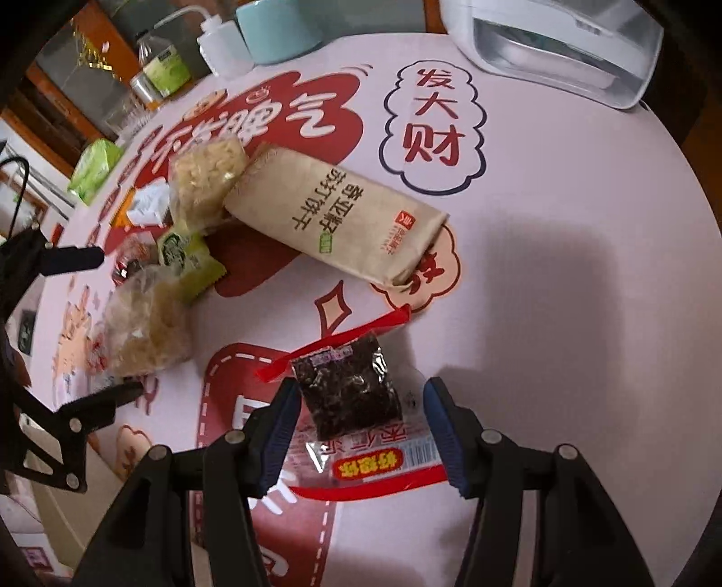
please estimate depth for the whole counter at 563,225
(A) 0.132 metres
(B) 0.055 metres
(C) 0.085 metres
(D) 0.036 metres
A

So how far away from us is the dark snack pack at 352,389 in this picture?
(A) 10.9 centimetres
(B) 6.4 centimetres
A

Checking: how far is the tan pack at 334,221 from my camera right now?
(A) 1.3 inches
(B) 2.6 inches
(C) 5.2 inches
C

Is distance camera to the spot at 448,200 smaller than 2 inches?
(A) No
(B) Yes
A

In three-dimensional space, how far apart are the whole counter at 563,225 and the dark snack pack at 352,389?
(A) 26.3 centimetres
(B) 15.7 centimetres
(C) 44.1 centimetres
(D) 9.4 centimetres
B

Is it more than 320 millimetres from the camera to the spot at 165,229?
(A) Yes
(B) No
B

